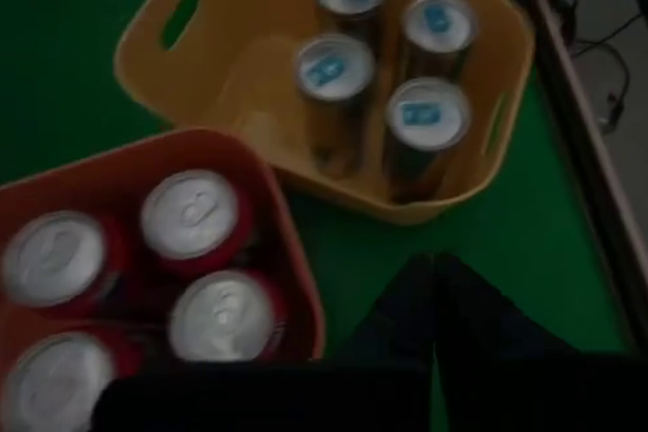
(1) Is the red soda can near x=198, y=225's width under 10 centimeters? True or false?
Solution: true
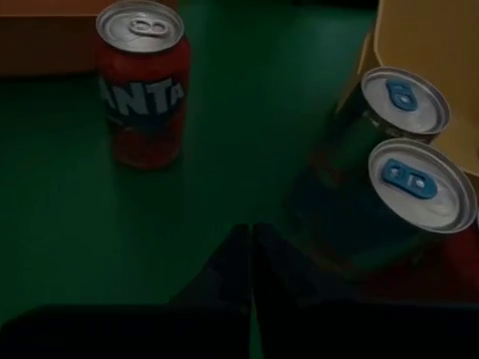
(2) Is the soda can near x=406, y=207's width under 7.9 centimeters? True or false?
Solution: true
